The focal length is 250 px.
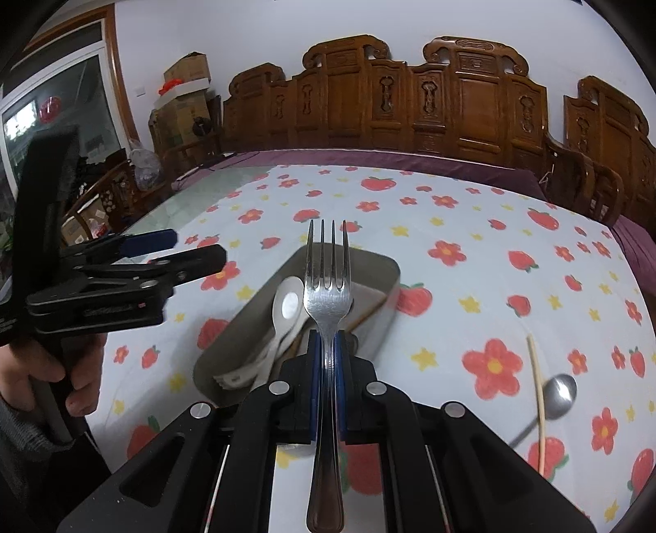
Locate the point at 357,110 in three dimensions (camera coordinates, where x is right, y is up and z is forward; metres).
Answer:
(0.163, 0.872, 1.116)

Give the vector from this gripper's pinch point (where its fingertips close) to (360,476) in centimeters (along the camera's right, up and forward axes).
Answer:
(2.6, -12.1, 2.3)

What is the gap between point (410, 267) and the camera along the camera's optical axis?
320 millimetres

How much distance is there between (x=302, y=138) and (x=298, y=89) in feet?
1.089

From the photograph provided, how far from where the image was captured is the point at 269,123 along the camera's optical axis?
1.420m

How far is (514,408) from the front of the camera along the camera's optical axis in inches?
6.32

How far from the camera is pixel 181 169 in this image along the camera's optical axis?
1.491 metres

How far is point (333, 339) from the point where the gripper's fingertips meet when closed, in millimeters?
8

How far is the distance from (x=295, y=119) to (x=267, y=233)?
49.12 inches

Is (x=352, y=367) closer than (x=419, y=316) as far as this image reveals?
Yes

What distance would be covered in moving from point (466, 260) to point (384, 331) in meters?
0.173

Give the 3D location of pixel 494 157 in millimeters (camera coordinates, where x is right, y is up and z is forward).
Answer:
(761, 539, 868)

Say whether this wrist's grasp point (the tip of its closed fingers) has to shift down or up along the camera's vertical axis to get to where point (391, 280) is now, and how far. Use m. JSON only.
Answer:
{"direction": "up", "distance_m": 0.032}

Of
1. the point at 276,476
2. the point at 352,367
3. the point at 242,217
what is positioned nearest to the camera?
the point at 352,367

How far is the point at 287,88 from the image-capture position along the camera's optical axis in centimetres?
123.9

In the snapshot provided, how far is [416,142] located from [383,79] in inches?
14.99

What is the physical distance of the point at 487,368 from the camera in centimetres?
19.8

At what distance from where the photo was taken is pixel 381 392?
0.076 meters

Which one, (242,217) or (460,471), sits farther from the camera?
(242,217)

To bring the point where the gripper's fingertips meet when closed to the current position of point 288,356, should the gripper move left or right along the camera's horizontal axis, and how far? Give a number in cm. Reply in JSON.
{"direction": "left", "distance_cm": 4.0}

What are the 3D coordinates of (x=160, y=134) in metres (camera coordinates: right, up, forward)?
(-1.281, 1.099, 1.411)

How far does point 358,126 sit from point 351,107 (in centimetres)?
11.7

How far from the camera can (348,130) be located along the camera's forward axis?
1.195m

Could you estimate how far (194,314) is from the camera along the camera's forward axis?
1.024 feet

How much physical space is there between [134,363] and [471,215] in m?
0.590

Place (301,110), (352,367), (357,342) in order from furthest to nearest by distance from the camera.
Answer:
(301,110)
(357,342)
(352,367)

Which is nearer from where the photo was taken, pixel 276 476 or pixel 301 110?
pixel 276 476
